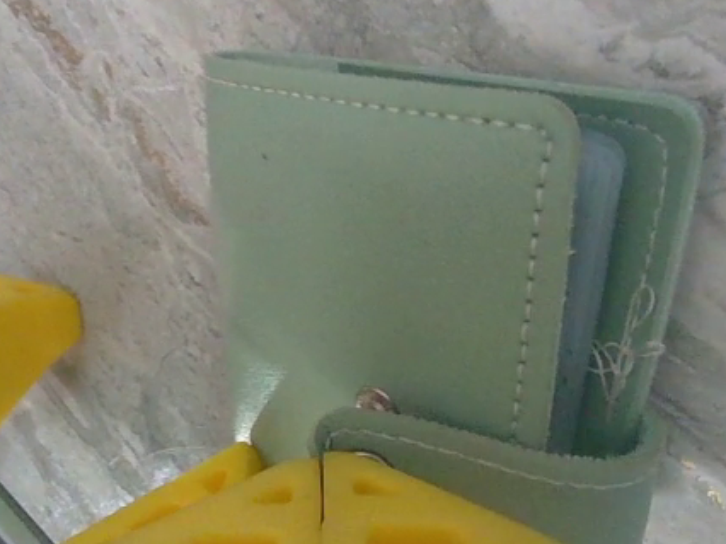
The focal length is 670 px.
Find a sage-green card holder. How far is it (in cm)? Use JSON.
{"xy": [392, 202], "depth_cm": 8.5}
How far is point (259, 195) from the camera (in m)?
0.103
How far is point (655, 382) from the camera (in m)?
0.096
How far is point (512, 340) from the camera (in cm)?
7.9
